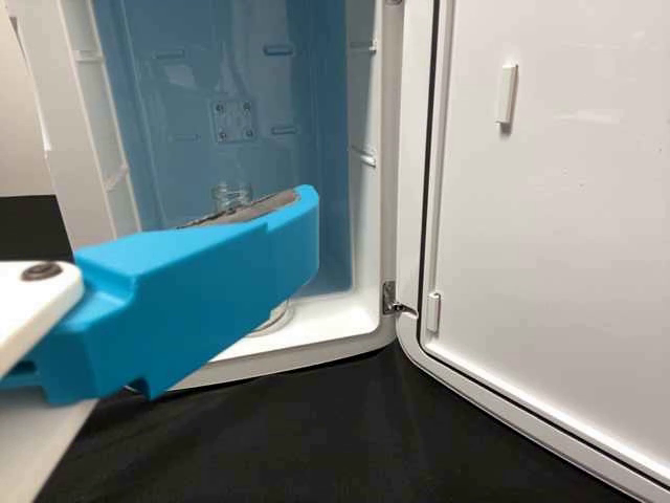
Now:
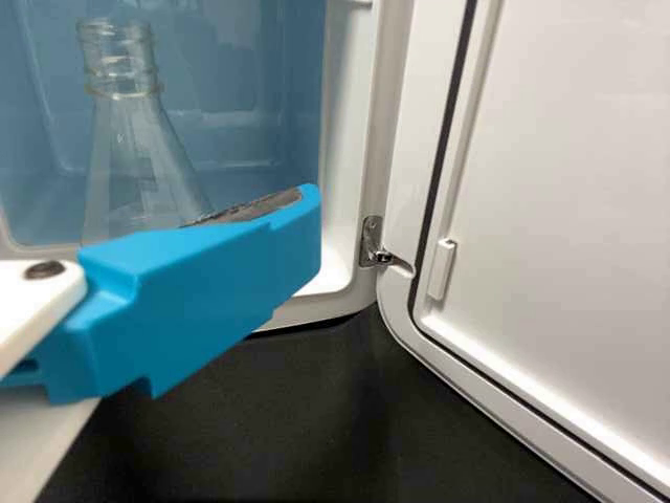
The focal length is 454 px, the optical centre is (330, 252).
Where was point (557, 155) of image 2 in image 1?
[484, 242]
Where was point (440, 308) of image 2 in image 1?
[437, 336]
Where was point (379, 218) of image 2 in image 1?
[393, 282]
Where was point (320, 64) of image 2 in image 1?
[346, 184]
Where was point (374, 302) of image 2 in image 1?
[395, 338]
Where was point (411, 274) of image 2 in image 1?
[416, 316]
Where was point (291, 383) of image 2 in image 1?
[345, 393]
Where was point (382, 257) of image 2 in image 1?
[397, 307]
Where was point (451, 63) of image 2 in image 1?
[422, 194]
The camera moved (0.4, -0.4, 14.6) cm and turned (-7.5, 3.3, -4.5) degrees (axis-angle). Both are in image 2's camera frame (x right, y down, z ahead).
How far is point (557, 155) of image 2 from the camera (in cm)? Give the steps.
In image 1: (484, 242)
Lens distortion: small
Without the rotation = (484, 242) rotated by (7.5, -3.3, 4.5) degrees = (459, 194)
Parallax in x = 459 - 557 = -98 px
Pixels from centre = 459 - 330 = 129 px
Depth = (focal length * move right - pixels from centre * move ahead) / parallax = (454 * 0.4 - 129 * 14.6) / (-98) = (181.6 - 1883.4) / (-98) = -1701.8 / (-98) = 17.4 cm
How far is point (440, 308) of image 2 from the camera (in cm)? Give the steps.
In image 1: (437, 336)
Lens distortion: small
Without the rotation = (437, 336) rotated by (7.5, -3.3, 4.5) degrees = (404, 282)
Parallax in x = 404 - 440 = -36 px
Pixels from centre = 404 - 330 = 74 px
Depth = (focal length * move right - pixels from centre * move ahead) / parallax = (454 * 0.4 - 74 * 14.6) / (-36) = (181.6 - 1080.4) / (-36) = -898.8 / (-36) = 25.0 cm
